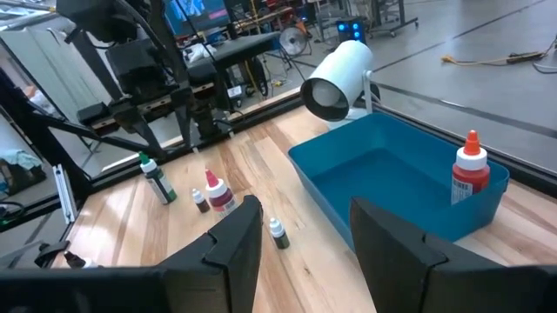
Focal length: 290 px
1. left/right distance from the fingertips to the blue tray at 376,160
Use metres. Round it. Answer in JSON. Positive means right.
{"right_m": 0.16}
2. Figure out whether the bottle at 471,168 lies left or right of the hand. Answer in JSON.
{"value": "right"}
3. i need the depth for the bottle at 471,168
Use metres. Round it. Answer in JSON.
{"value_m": 0.30}
